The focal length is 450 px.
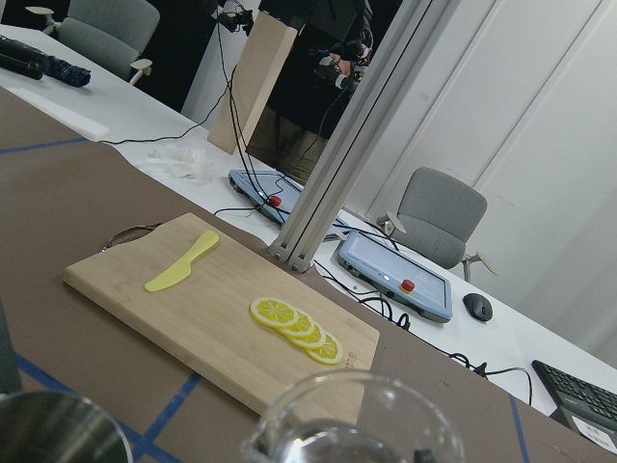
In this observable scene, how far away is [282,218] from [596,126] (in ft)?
6.43

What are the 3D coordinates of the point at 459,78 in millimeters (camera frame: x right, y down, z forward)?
(769, -778, 2290)

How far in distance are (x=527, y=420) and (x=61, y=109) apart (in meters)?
1.11

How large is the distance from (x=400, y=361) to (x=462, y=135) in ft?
6.58

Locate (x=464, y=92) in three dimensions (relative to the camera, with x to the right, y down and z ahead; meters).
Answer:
(0.799, -0.713, 2.305)

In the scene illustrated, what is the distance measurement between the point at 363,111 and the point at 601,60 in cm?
211.8

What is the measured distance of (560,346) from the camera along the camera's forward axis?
1.26 m

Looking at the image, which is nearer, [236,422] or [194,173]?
[236,422]

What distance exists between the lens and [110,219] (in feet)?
1.92

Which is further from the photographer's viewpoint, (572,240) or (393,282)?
(572,240)

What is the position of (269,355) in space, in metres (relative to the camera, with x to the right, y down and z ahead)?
(-0.043, 0.135, 0.478)

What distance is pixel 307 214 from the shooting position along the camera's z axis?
655mm

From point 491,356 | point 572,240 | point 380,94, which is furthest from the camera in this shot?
point 572,240

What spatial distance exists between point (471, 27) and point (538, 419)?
6.769 feet

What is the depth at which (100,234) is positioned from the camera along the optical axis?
0.55 m

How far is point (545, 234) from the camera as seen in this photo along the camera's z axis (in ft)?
7.99

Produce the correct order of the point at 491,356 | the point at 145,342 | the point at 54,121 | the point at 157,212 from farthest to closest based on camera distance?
the point at 491,356
the point at 54,121
the point at 157,212
the point at 145,342

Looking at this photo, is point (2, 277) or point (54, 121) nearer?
point (2, 277)

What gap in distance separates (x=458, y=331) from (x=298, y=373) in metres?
0.67

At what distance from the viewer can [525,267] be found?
2.51m

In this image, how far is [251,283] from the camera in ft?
1.90

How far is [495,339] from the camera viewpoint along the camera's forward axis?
1.09m

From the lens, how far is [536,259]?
8.164 feet
